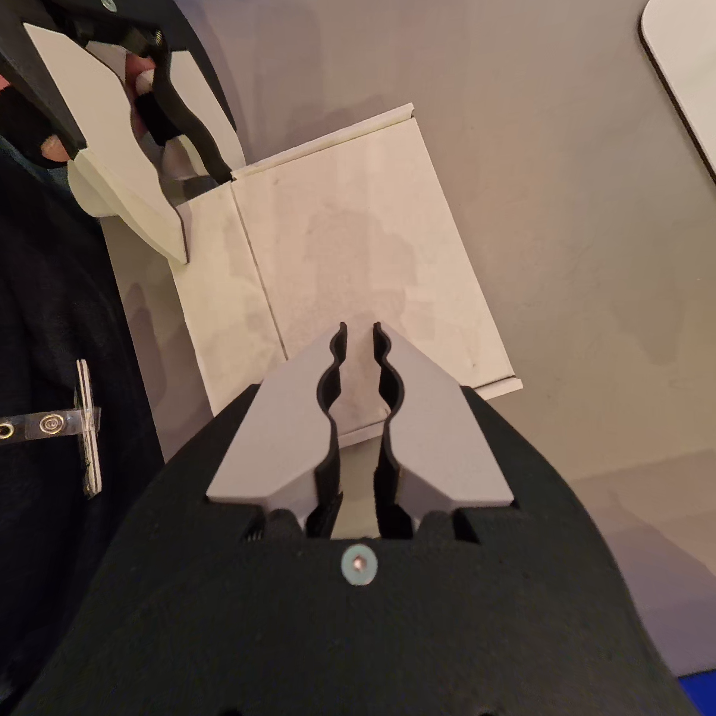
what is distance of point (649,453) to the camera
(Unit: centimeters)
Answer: 19.0 centimeters
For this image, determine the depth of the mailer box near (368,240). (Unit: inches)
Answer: 6.1 inches
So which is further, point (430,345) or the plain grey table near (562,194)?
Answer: The plain grey table near (562,194)
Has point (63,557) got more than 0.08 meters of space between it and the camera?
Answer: Yes
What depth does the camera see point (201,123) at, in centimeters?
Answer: 16.7 centimeters
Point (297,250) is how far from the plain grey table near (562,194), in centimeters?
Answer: 18.7 centimeters
